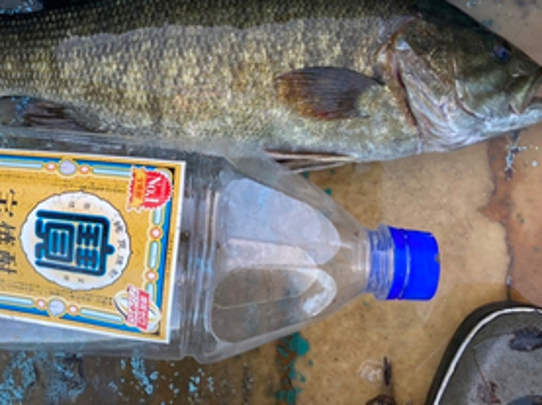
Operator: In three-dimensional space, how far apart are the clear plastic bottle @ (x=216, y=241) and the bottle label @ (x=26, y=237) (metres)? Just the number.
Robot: 0.103
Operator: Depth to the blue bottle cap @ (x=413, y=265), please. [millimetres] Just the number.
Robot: 436
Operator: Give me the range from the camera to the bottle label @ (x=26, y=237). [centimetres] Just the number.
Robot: 44.2
